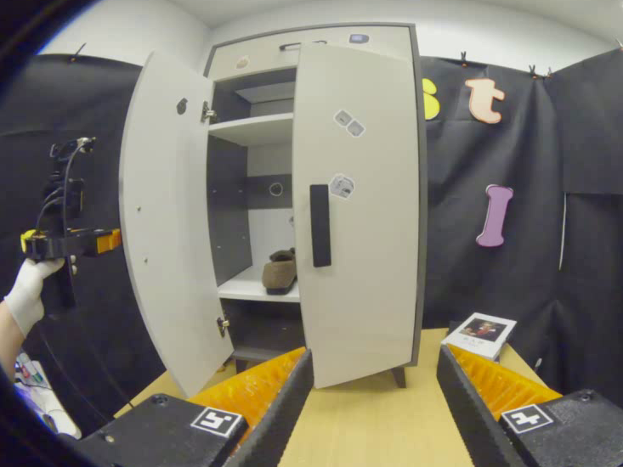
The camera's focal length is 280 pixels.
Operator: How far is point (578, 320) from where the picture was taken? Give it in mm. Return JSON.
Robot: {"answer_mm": 683}
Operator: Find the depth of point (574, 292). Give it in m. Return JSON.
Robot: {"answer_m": 0.738}
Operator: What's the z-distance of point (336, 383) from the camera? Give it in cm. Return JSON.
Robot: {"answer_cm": 51.1}
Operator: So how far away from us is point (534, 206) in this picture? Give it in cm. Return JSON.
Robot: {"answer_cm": 87.9}
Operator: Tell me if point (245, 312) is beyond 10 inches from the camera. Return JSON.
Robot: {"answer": true}
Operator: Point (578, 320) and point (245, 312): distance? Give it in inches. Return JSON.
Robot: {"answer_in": 53.4}
